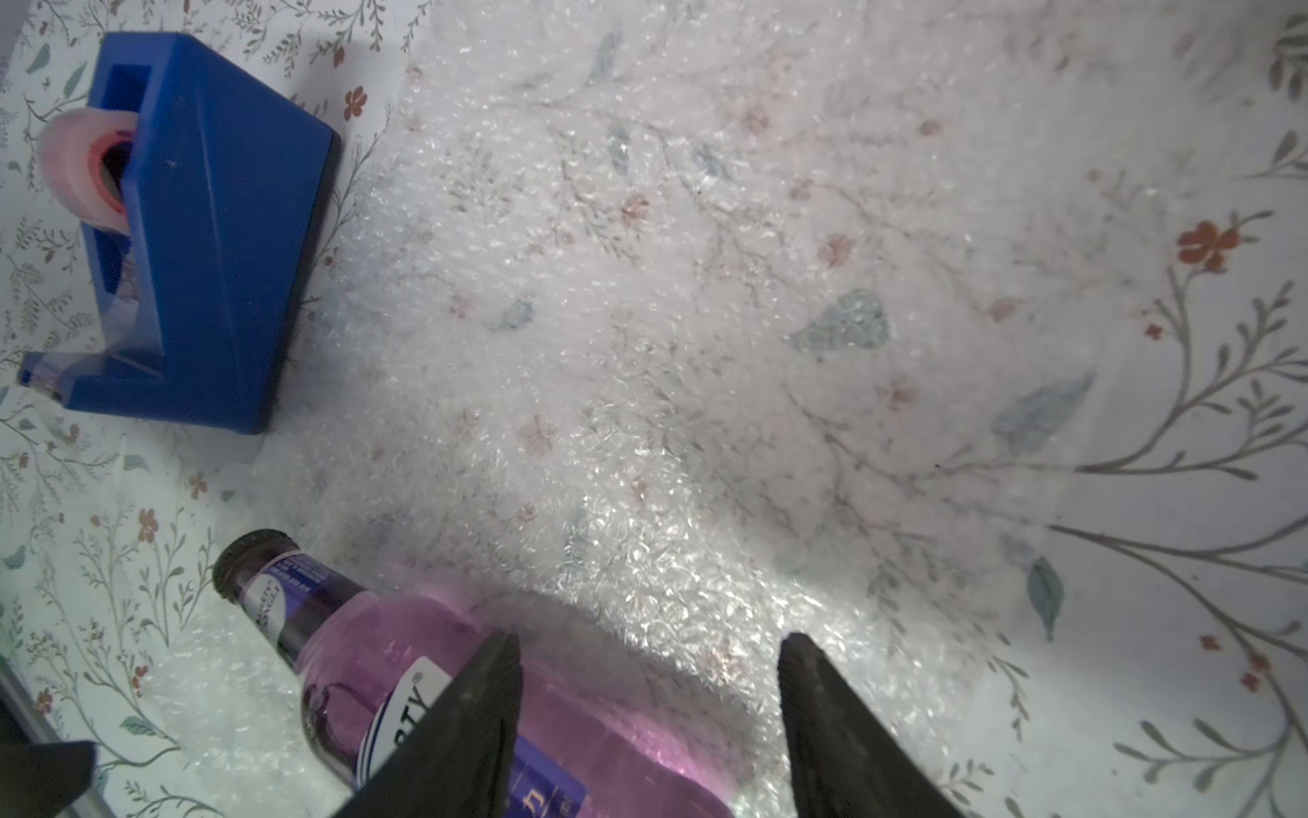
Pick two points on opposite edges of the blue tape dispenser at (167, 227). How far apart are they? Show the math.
Real size ≈ 14.5 cm
Edges: (117, 415), (215, 52)
Size in pixels = √((215 − 117)² + (415 − 52)²) = 376 px
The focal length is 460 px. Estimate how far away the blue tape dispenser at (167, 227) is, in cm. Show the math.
Distance = focal length × real size ÷ size in pixels = 460 × 14.5 ÷ 376 = 17.7 cm
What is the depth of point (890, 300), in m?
0.152
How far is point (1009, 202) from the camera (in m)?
0.144
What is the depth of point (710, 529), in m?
0.163
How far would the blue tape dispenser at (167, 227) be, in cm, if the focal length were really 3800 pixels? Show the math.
Distance = focal length × real size ÷ size in pixels = 3800 × 14.5 ÷ 376 = 146.5 cm
